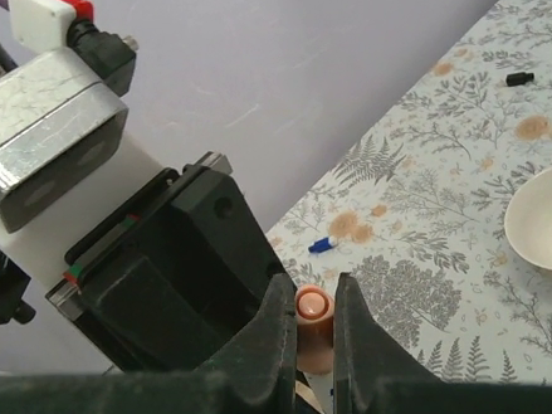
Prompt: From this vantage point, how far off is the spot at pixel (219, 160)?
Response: Around 7.7 inches.

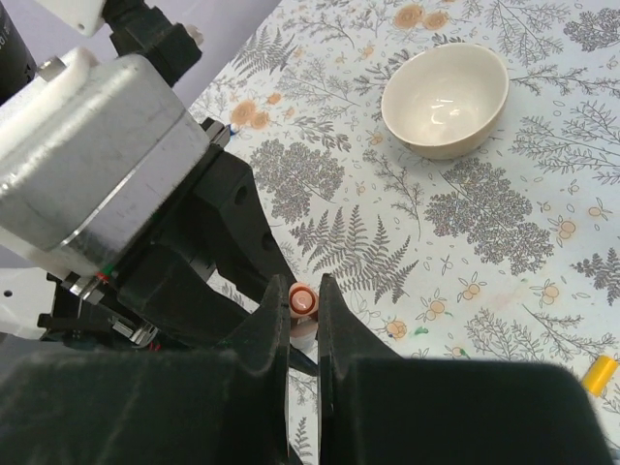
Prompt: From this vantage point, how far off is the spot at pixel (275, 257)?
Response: Around 6.8 inches.

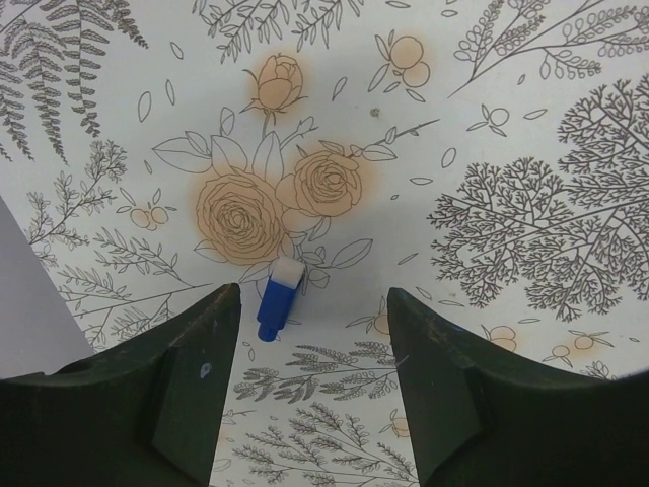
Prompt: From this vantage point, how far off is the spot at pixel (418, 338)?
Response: Around 4.1 inches.

